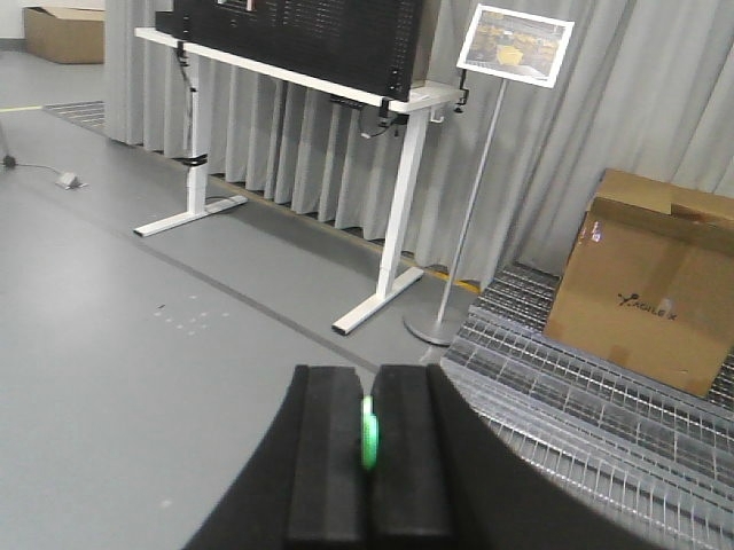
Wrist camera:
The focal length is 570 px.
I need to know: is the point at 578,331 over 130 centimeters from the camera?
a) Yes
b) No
a)
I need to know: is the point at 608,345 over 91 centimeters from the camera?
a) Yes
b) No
a)
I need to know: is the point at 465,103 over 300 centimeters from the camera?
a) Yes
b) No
b)
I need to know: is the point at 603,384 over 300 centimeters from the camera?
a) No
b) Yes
a)
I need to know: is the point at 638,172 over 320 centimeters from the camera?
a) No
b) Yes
a)
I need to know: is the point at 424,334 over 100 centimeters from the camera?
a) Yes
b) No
a)
